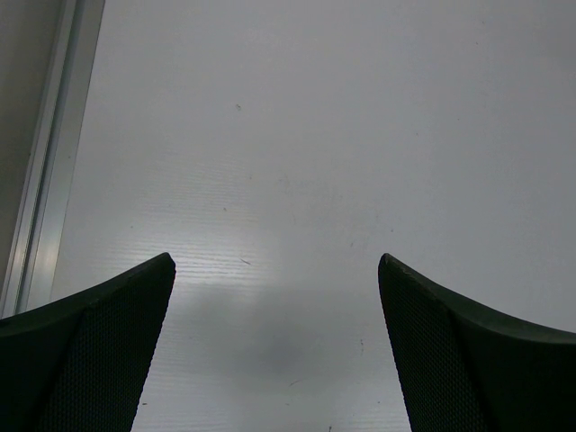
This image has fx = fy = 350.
[INFO] sensor-to-point at (183, 72) distance: 0.381m.
[INFO] distance from the point at (214, 293) to the point at (185, 105): 0.199m.
[INFO] distance from camera to the point at (428, 265): 0.393m.
